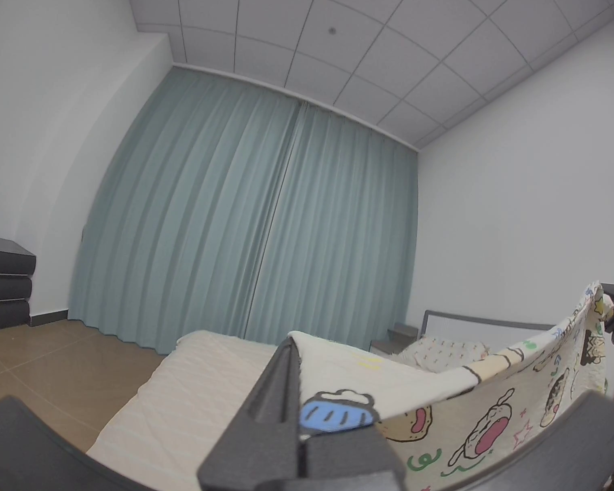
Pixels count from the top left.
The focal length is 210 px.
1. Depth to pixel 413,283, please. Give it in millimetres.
~2211 mm
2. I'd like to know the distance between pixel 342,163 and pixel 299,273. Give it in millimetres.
~1245 mm
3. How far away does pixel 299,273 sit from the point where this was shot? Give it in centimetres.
~187 cm
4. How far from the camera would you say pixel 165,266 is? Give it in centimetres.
~153 cm
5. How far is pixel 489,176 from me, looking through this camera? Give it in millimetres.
~1463 mm
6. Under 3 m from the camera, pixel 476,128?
yes
